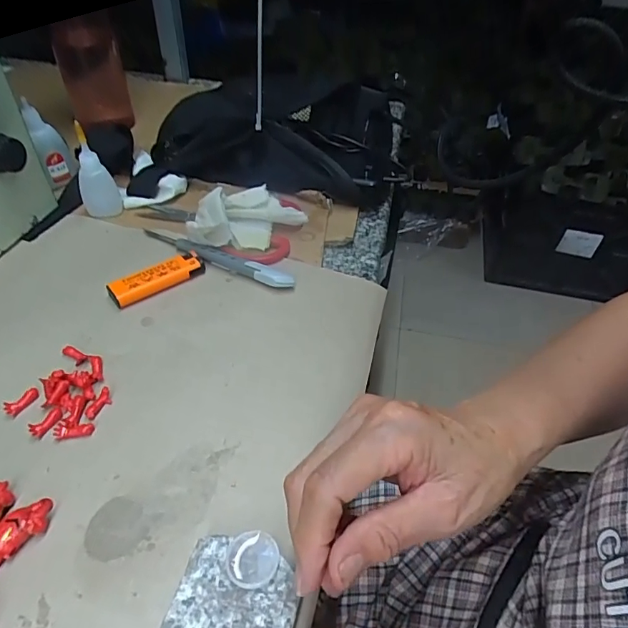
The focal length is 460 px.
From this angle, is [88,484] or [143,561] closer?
[143,561]

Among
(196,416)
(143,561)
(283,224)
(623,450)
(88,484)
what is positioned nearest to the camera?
(623,450)

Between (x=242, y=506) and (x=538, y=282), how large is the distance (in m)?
1.557

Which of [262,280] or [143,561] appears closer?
[143,561]

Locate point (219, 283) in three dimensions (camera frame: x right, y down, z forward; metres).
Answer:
(-0.084, -0.027, 0.411)

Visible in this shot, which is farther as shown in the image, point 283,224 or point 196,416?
point 283,224

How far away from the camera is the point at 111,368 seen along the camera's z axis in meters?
0.347

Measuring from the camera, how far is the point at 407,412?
0.666ft

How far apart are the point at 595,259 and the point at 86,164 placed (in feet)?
5.069

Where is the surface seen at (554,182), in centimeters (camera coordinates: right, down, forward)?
(69.3, -37.8, 133.7)

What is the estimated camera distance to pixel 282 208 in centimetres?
45.6

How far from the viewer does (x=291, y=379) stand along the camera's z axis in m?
0.350

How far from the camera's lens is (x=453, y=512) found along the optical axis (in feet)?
0.653

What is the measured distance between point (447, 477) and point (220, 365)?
0.196 metres

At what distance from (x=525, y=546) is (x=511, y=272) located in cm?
141.1

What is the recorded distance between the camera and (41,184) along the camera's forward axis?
0.476 m

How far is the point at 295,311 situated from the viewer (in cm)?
39.4

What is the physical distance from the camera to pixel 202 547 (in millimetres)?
247

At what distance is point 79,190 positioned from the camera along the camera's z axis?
0.462 m

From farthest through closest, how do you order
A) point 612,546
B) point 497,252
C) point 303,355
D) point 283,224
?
point 497,252 → point 283,224 → point 303,355 → point 612,546

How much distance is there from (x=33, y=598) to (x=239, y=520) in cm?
11.0

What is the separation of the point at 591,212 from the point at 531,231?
0.559ft

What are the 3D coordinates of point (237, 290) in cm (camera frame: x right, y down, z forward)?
(-6.7, -2.0, 40.5)
